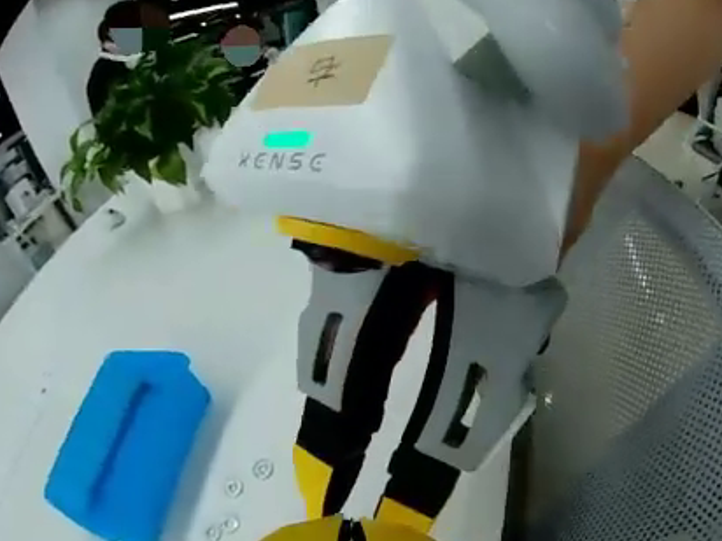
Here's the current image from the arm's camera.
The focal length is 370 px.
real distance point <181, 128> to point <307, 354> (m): 0.584
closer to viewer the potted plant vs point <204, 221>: potted plant
